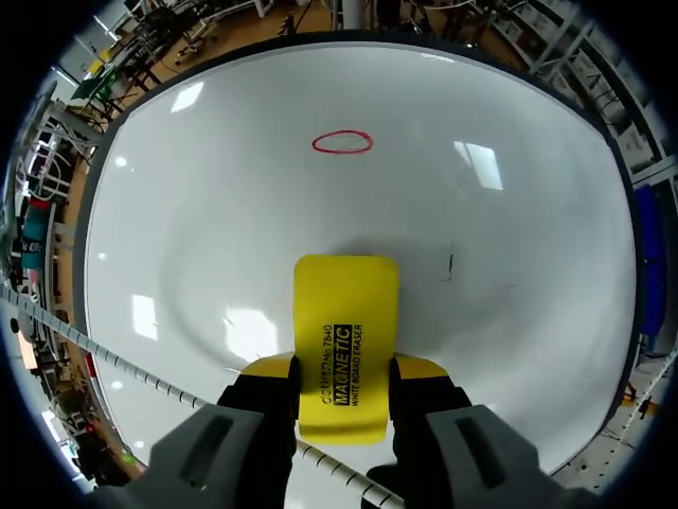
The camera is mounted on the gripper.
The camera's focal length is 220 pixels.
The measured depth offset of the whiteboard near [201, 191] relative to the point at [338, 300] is 0.054 m.
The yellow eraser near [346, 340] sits 0.090 m from the camera.
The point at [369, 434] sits 0.086 m from the camera.
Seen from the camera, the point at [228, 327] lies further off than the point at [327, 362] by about 0.046 m.
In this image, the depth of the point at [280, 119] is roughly 0.149 m.
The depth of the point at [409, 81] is 0.148 m.
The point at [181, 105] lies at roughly 0.161 m from the camera.
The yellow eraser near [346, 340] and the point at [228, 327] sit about 0.094 m from each other.
